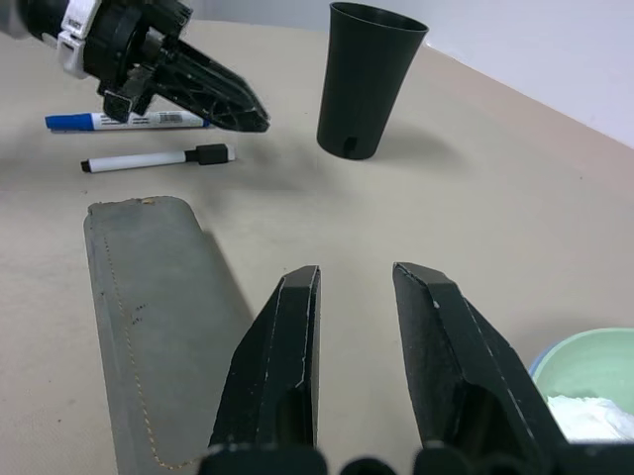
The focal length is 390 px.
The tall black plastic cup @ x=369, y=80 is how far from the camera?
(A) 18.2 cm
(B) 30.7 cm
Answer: B
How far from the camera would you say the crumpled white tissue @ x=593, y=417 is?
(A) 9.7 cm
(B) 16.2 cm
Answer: B
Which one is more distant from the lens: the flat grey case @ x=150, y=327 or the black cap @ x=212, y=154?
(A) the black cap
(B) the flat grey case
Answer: A
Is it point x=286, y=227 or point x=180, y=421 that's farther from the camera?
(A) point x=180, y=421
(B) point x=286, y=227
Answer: B
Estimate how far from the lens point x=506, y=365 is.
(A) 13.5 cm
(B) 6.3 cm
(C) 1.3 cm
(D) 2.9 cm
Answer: B
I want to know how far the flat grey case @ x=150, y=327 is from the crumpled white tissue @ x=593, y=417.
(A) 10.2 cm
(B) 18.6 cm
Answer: B
